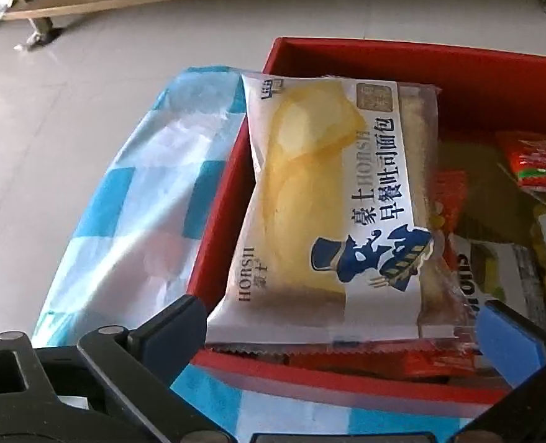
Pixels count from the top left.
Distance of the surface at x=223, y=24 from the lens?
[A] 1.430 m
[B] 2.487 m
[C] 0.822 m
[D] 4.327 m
C
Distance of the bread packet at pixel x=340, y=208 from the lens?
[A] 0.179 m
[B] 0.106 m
A
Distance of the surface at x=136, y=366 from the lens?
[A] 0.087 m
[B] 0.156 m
A
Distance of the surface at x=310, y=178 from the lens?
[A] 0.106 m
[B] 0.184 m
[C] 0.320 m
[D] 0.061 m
B
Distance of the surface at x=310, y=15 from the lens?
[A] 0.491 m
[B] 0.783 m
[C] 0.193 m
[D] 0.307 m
B
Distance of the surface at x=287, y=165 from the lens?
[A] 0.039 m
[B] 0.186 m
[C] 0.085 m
B
